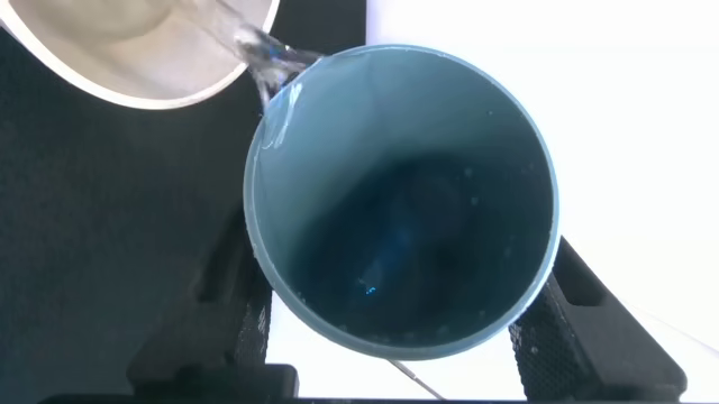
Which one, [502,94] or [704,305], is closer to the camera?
[502,94]

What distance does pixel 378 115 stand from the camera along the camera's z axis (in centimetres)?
10.4

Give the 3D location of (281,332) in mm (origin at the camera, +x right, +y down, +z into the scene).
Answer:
(-82, 138, 396)

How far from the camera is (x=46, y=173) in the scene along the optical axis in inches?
7.48

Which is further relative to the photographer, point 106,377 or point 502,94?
point 106,377

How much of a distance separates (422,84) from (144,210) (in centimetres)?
23.2

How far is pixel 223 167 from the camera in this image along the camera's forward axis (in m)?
0.298

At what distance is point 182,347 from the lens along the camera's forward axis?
67 mm

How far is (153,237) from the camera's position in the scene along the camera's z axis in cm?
27.1

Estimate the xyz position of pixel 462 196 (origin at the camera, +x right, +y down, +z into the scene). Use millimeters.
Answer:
(33, -3, 115)

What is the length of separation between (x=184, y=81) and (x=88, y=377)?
0.273 m

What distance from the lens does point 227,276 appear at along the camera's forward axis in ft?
0.270

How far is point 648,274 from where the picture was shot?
0.408m

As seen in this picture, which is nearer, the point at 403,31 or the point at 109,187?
the point at 109,187

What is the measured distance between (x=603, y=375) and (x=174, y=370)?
0.250 feet

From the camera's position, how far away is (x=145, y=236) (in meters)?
0.263

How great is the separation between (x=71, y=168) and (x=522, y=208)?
0.228 meters

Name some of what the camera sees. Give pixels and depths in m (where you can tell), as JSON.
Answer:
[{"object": "mint-green cup", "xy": [406, 196]}, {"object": "beige cup", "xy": [134, 45], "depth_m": 0.139}]
